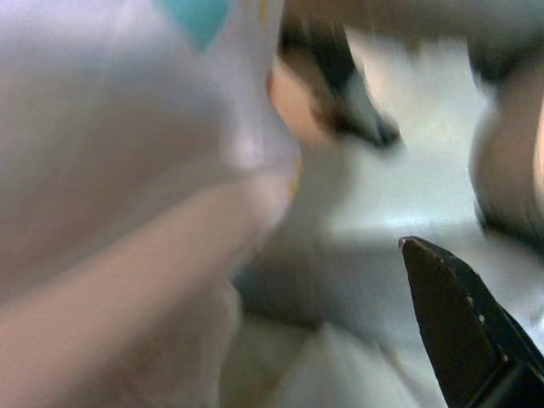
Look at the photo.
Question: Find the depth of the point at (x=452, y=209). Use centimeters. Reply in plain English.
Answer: Along the camera's viewing axis, the point at (x=452, y=209) is 63.5 centimeters out.

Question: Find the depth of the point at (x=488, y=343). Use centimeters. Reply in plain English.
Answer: Along the camera's viewing axis, the point at (x=488, y=343) is 6.9 centimeters out.

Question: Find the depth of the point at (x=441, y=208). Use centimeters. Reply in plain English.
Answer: Along the camera's viewing axis, the point at (x=441, y=208) is 63.7 centimeters out.

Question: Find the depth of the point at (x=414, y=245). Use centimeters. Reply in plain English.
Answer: Along the camera's viewing axis, the point at (x=414, y=245) is 10.2 centimeters out.

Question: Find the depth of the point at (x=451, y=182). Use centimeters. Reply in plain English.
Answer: Along the camera's viewing axis, the point at (x=451, y=182) is 64.4 centimeters out.

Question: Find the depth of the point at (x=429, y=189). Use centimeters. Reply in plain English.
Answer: Along the camera's viewing axis, the point at (x=429, y=189) is 64.5 centimeters out.

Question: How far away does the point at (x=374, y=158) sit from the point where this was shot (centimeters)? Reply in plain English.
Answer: The distance between the lens and the point at (x=374, y=158) is 65.5 centimeters.

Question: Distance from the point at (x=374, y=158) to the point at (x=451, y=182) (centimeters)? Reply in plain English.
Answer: The distance of the point at (x=451, y=182) from the point at (x=374, y=158) is about 14.9 centimeters.

